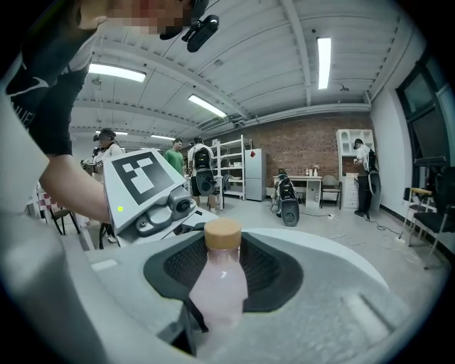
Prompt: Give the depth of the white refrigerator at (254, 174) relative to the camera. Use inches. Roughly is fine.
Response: 116

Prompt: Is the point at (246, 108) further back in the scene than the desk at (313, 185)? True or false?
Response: true

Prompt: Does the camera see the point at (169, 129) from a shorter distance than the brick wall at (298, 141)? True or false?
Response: false

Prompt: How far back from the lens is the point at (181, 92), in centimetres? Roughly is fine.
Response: 205

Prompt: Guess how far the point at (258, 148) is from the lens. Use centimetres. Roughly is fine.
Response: 342

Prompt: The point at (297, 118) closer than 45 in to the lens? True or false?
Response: false

